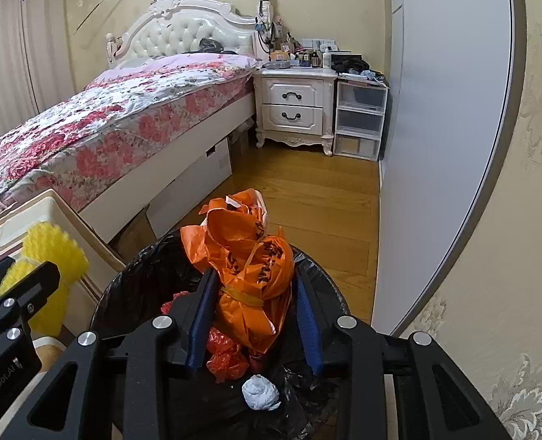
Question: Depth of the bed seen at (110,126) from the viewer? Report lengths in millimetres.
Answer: Around 661 mm

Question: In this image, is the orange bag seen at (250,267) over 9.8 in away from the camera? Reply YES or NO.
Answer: NO

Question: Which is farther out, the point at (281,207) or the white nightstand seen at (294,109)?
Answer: The white nightstand seen at (294,109)

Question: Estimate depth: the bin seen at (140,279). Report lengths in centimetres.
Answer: Around 28.4 cm

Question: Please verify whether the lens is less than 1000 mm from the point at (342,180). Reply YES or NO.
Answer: NO

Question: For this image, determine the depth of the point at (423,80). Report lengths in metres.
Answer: Around 0.534 m

